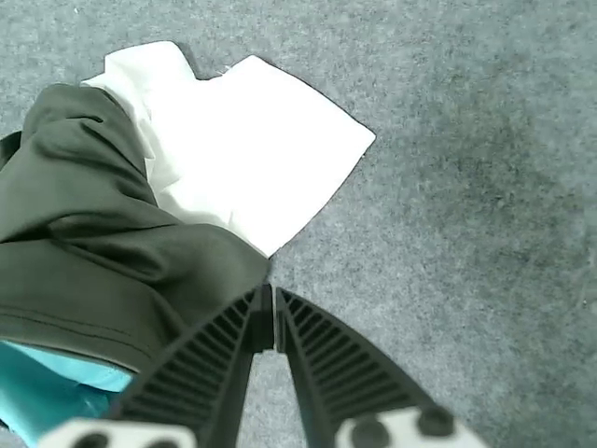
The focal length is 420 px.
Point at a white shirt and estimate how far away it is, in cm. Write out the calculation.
Pixel: (252, 159)
Opposite edges: (109, 55), (321, 208)
Span in pixels = √((321 − 109)² + (208 − 55)²) = 261 px
True span ≈ 17.1 cm
Distance = focal length × true span ÷ span in pixels = 420 × 17.1 ÷ 261 = 27.5 cm
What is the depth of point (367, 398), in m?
0.09
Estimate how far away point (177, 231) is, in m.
0.25
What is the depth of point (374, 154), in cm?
26.7
